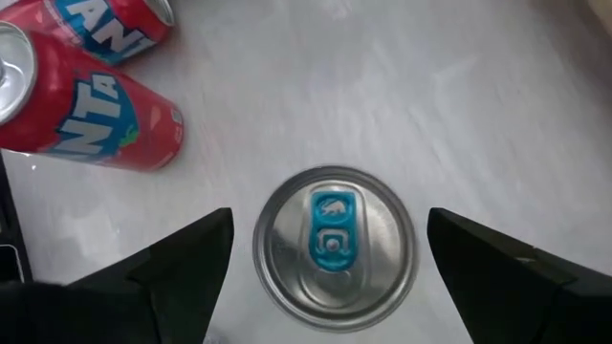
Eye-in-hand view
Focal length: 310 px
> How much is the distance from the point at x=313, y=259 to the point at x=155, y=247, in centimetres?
17.4 centimeters.
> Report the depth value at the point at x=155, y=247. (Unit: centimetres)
7.2 centimeters.
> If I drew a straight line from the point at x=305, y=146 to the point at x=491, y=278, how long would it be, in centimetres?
18.0 centimeters.
